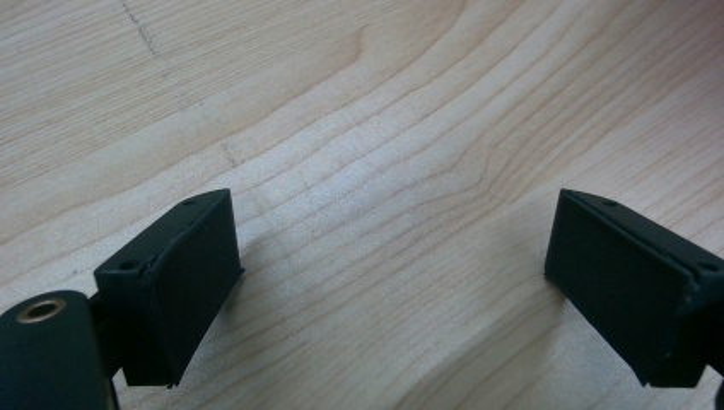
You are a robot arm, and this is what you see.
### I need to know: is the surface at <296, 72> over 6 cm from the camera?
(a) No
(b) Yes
b

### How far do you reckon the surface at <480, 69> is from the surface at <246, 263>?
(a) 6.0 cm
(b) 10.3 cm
b

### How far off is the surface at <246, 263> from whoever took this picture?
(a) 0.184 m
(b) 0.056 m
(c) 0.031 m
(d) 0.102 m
d

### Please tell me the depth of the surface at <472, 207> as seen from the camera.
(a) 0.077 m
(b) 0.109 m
b

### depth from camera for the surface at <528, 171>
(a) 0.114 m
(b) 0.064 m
a

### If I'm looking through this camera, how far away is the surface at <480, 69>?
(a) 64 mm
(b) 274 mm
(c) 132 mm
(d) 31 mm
c

